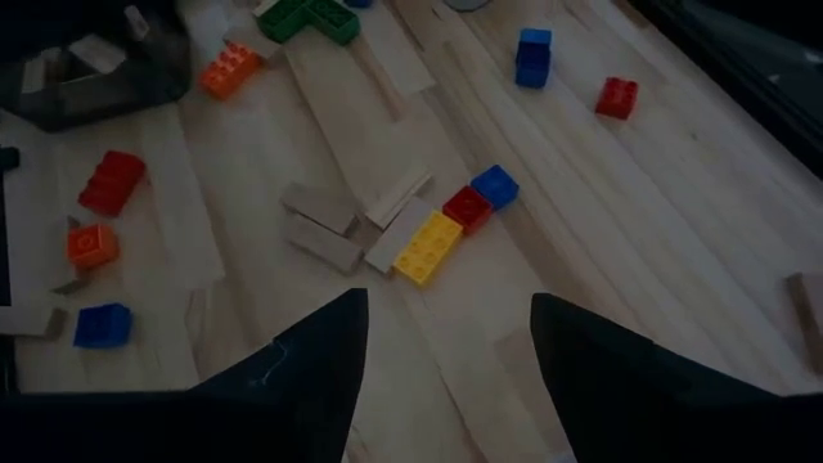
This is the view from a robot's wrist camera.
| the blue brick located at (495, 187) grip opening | 4cm |
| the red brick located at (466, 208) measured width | 4cm |
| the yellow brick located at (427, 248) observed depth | 36cm |
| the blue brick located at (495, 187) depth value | 38cm |
